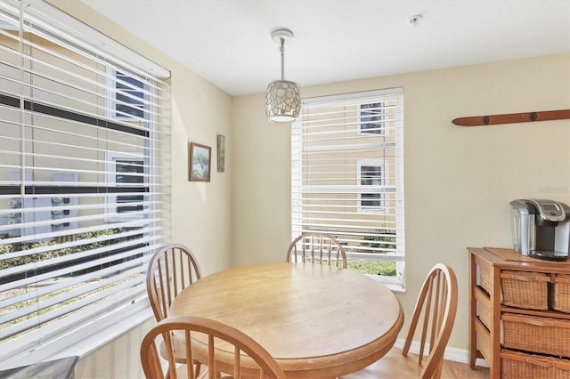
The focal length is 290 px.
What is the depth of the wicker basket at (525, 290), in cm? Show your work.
Edges: (500, 289), (548, 289)
Real size ≈ 29.7 cm
Apparent size = 548 - 500 = 48 px
Depth = focal length * real size / apparent size = 290 * 29.7 / 48 = 179.4 cm
